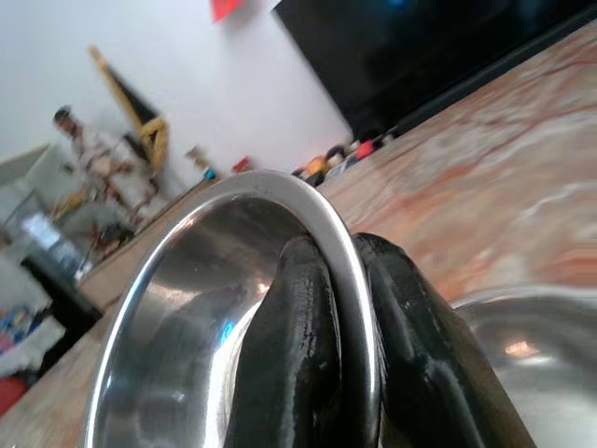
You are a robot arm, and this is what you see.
Which is nearer in depth, the spot at pixel [232, 334] or the spot at pixel [265, 198]? spot at pixel [265, 198]
Tell me by how much the spot at pixel [578, 334] is farther from the camera than the spot at pixel [120, 396]. Measure in cm. 3.4
what is distance between the spot at pixel [459, 171] and the spot at pixel [127, 348]
Measure in cm. 47.8
Estimate the distance between the camera and the spot at pixel [517, 376]. Measure in cm. 18.3
Where along the depth axis is the spot at pixel [127, 348], counting from the camera (cm)? 14.2
Check: the spot at pixel [459, 171] nearer than 80 cm to camera? Reply YES or NO. YES.
How far off is the spot at pixel [232, 334] from the spot at pixel [517, 376] (cm)? 14.0
